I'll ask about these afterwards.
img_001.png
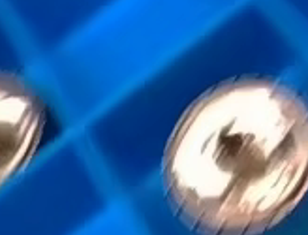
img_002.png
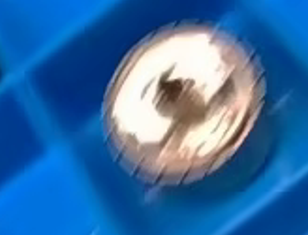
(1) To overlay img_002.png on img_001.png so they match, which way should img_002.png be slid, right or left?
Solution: right
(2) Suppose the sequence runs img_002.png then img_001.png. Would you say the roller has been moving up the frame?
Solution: no
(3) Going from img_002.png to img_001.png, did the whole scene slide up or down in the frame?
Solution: down
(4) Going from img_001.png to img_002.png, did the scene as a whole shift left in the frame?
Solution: yes
